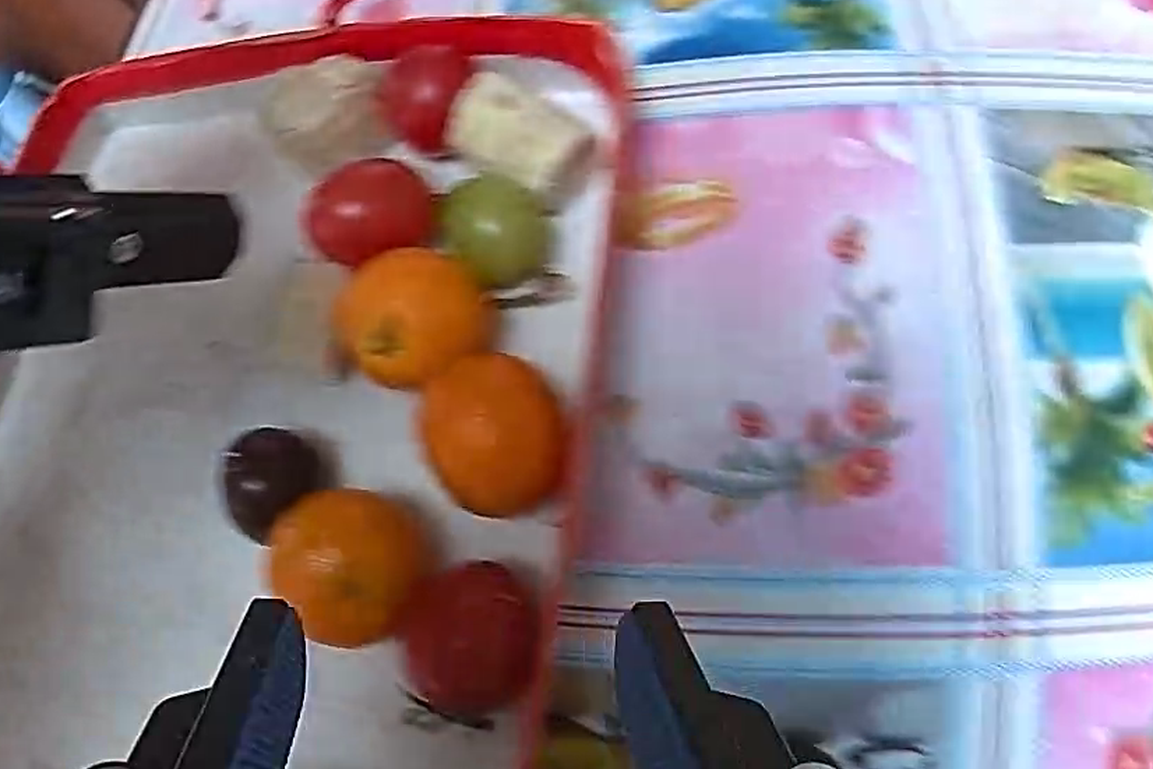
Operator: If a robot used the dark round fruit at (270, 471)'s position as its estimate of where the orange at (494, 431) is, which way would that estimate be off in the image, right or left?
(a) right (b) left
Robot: (b)
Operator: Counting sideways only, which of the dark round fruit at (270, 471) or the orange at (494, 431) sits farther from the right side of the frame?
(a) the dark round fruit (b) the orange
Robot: (a)
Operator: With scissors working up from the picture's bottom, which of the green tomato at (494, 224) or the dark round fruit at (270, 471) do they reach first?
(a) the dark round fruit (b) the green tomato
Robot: (a)
